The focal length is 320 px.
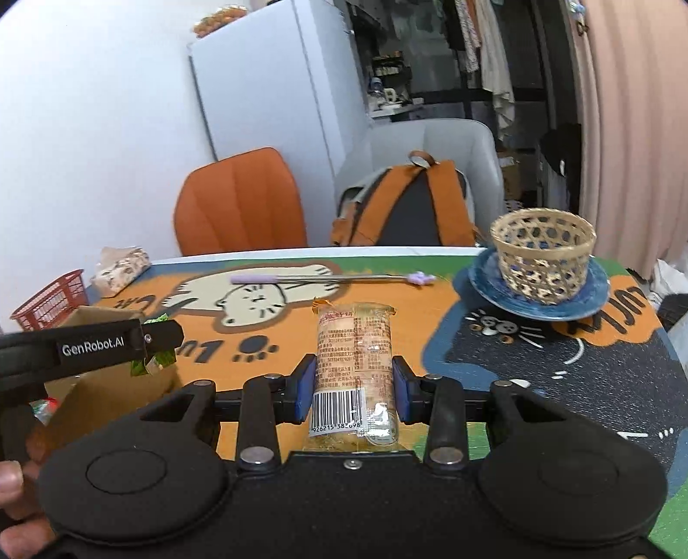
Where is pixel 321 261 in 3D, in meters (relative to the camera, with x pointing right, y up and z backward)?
(-0.035, 0.027, -0.499)

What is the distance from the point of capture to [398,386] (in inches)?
4.46

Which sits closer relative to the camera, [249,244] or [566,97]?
[249,244]

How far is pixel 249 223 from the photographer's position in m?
1.113

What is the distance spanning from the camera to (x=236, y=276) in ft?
1.625

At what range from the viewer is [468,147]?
691mm

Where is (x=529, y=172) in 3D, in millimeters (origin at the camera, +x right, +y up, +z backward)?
(1611, 945, -2378)

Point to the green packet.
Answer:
(154, 360)

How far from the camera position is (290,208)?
1.039 meters

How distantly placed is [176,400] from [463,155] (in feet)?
2.548

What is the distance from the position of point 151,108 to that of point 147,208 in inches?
14.55

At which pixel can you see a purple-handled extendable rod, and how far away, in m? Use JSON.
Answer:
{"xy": [326, 279], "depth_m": 0.440}

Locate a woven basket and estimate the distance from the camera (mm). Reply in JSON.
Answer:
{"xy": [542, 253], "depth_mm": 241}

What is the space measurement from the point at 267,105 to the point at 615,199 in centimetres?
153.4

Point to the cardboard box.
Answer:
(105, 389)

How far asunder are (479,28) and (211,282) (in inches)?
93.29

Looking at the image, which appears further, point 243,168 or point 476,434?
point 243,168

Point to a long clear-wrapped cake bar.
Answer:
(354, 357)

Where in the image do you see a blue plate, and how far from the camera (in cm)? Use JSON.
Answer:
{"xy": [594, 292], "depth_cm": 25.4}

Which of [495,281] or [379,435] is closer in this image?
[379,435]

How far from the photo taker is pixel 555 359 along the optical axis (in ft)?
0.777

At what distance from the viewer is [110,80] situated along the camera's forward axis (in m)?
0.693

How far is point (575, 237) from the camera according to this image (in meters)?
0.286
